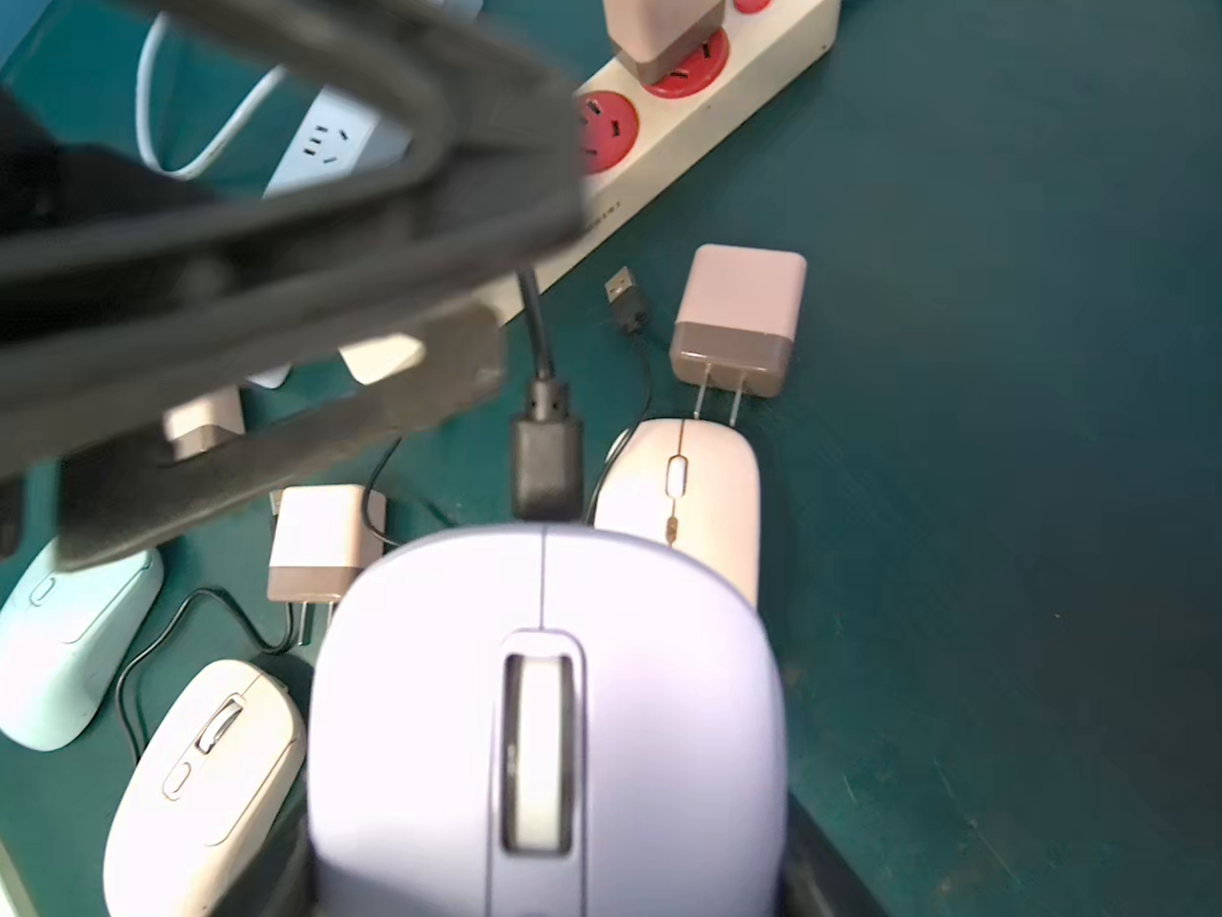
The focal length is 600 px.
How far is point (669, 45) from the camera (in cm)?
23.1
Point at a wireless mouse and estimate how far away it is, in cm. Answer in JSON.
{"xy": [543, 769], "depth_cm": 6.7}
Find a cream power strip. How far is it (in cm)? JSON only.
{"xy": [692, 93], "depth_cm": 24.0}
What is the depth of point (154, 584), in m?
0.290
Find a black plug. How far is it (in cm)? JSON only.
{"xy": [545, 468], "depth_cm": 9.2}
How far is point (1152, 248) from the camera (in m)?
0.208
